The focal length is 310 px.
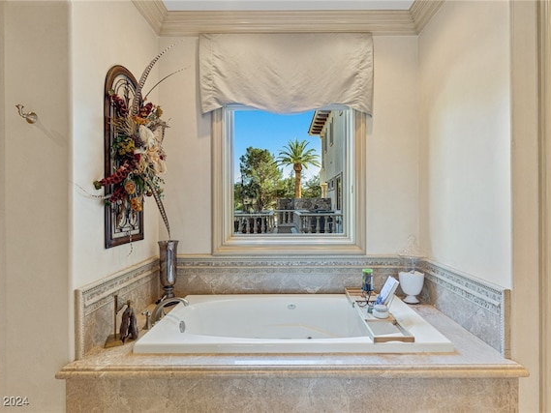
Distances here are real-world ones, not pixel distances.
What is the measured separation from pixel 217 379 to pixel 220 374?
0.04 meters

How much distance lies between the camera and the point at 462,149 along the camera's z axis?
1729 mm

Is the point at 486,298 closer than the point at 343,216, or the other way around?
the point at 486,298

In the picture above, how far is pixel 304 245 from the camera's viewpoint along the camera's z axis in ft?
7.76

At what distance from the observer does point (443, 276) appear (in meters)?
1.93

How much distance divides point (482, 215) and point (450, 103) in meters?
0.74

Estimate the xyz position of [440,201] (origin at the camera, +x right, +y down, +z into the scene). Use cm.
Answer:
(108, -3, 198)

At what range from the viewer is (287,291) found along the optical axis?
7.58 feet

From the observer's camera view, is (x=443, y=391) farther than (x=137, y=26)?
No

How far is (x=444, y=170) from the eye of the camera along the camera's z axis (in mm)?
1910

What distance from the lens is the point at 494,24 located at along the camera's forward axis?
148cm

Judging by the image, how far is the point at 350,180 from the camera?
2.41 m

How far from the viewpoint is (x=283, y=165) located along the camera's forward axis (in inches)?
100

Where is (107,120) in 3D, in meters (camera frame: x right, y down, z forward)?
(-0.88, -0.45, 1.63)

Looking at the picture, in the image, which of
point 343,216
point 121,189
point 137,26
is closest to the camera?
point 121,189

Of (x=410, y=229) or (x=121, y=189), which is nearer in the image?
(x=121, y=189)

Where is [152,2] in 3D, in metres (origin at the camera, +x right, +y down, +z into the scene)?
(-0.81, -1.35, 2.06)

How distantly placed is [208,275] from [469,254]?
1.72m

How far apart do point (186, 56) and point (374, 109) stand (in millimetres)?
1458

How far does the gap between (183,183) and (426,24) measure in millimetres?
2080

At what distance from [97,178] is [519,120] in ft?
6.67

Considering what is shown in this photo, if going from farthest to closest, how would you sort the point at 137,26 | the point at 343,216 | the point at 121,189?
1. the point at 343,216
2. the point at 137,26
3. the point at 121,189

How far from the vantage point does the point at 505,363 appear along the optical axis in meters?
1.32
